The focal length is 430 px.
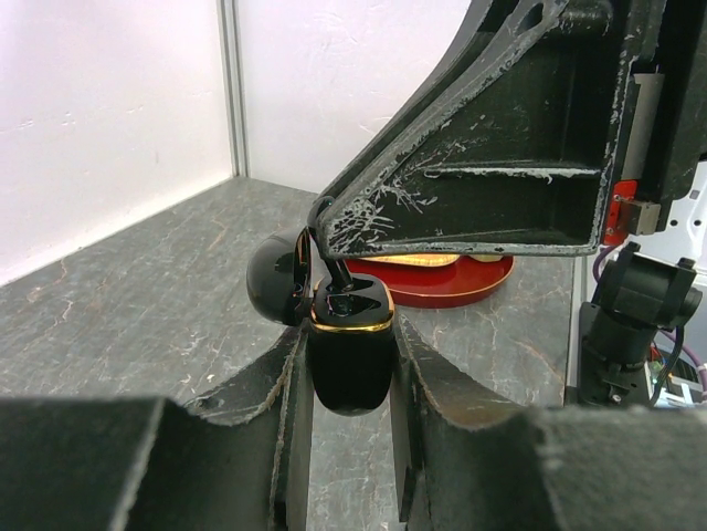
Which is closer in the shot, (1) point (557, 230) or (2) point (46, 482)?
(2) point (46, 482)

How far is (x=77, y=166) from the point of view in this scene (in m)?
0.662

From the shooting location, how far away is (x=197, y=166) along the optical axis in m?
0.890

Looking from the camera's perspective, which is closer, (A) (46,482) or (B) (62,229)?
(A) (46,482)

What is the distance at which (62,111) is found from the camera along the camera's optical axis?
2.033 feet

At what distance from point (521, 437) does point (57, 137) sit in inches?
30.25

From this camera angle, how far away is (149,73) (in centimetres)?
73.3

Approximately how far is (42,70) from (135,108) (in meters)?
0.152

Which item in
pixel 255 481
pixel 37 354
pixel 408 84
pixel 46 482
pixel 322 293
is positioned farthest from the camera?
pixel 408 84

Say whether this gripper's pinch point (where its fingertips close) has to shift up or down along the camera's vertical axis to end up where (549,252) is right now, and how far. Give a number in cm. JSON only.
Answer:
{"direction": "up", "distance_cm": 2.3}

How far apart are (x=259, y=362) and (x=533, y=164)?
9.2 cm

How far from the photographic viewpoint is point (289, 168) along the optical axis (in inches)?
37.31

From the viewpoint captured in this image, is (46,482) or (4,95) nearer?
(46,482)

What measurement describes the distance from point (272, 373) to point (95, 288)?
0.595 metres

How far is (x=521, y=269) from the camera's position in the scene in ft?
2.259

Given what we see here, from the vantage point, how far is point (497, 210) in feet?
0.425

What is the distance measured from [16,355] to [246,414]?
54.6cm

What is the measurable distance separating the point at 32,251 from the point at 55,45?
0.291m

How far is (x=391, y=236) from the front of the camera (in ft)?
0.419

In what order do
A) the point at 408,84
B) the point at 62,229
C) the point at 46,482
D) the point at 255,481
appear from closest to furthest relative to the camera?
the point at 46,482 → the point at 255,481 → the point at 62,229 → the point at 408,84

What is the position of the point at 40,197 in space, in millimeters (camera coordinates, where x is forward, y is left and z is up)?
(622, 465, 102)

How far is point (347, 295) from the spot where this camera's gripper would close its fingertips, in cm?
3.4

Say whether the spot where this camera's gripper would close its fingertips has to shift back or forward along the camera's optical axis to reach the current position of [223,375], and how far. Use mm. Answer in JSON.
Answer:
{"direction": "forward", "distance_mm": 315}

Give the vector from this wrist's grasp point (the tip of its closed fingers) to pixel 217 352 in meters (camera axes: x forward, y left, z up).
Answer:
(0.344, 0.162, -0.078)

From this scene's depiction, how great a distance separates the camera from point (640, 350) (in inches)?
18.77

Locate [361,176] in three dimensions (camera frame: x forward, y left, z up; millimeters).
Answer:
(125, -1, 26)

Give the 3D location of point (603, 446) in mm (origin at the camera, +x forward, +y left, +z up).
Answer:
(32, -18, -13)
